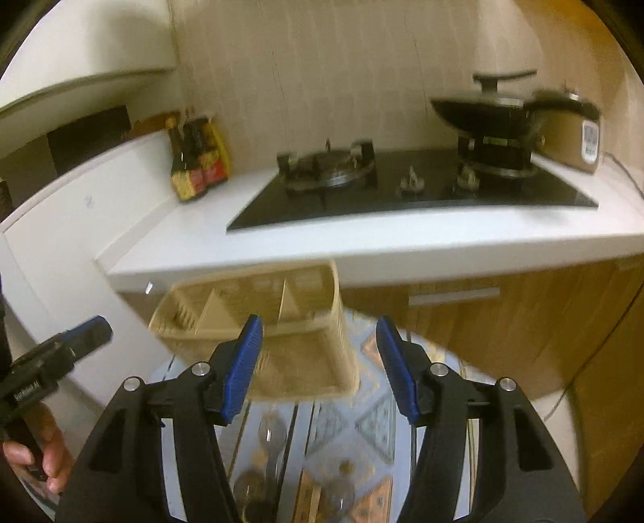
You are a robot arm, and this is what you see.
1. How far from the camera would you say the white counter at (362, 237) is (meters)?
Approx. 0.303 m.
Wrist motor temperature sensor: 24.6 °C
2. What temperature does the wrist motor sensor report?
24.6 °C
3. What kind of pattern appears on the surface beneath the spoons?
Geometric shapes and stripes
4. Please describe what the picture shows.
A gripper with blue-tipped fingers is held above a patterned surface with cutlery and a beige compartmented basket, in a kitchen with a gas hob, a lidded pan and sauce bottles on a white counter.
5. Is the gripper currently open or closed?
The gripper is open.
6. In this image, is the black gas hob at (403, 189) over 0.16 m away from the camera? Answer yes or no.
Yes.
